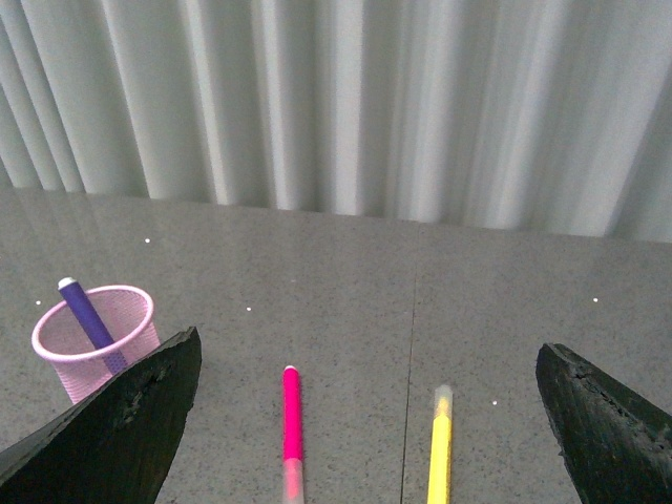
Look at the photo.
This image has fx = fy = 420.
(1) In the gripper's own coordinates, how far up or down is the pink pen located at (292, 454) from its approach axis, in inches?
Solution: Down by 8.6 in
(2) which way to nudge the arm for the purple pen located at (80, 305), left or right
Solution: Left
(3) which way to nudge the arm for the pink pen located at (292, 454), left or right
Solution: Left
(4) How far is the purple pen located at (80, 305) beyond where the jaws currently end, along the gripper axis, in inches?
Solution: About 6.9 in
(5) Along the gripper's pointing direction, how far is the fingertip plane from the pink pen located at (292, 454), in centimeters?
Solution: About 12.3 cm
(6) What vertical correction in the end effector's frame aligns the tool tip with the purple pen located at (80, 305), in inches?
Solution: Down by 4.6 in
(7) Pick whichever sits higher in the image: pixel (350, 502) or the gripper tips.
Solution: The gripper tips
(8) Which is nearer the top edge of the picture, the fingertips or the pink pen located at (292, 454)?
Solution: The fingertips
